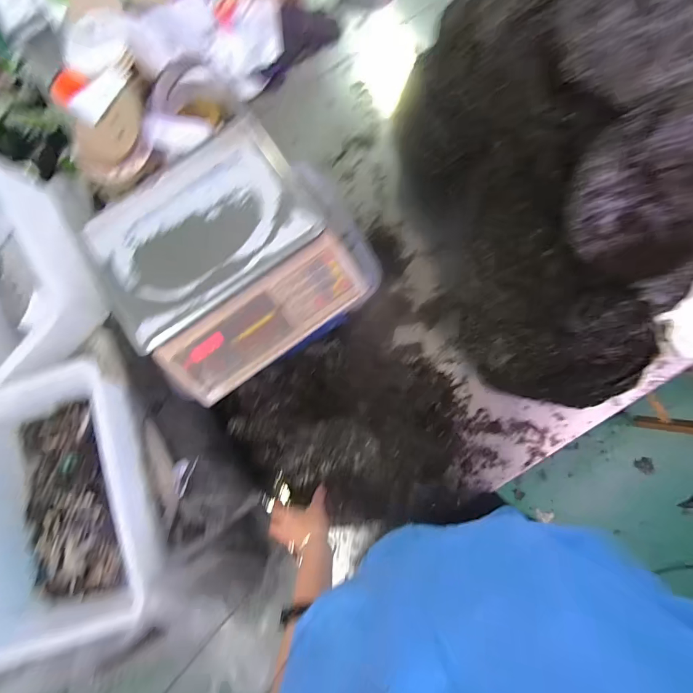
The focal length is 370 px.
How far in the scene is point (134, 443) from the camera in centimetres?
55.7

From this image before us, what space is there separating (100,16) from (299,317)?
80.1cm

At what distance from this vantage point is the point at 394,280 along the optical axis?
0.77 metres

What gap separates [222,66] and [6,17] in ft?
2.18

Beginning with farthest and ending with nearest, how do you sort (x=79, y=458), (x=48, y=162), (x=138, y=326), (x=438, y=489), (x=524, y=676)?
1. (x=48, y=162)
2. (x=438, y=489)
3. (x=79, y=458)
4. (x=138, y=326)
5. (x=524, y=676)

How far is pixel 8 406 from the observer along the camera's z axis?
1.910 ft

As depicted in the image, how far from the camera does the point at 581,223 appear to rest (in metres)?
0.45

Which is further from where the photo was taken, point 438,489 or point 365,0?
point 365,0

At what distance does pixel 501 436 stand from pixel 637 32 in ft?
2.01

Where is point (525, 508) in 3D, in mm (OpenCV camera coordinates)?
(630, 569, 1291)

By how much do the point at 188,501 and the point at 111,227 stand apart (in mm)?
438

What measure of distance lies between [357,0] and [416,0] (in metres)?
0.14

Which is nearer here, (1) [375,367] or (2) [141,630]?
(1) [375,367]

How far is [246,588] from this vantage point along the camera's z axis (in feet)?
2.80

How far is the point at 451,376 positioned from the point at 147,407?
0.56m

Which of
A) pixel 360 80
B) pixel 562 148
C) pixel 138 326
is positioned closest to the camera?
pixel 562 148

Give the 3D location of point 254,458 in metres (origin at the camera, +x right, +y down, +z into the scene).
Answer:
(-0.179, 0.219, 0.714)

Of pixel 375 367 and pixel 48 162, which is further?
pixel 48 162

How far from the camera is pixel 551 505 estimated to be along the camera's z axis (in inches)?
50.89

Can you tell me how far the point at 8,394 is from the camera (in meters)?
0.58

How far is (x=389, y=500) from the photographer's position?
706 millimetres

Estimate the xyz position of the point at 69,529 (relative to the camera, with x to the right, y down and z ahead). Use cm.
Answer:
(-43.3, 28.6, 57.2)

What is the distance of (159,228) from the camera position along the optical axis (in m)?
0.53
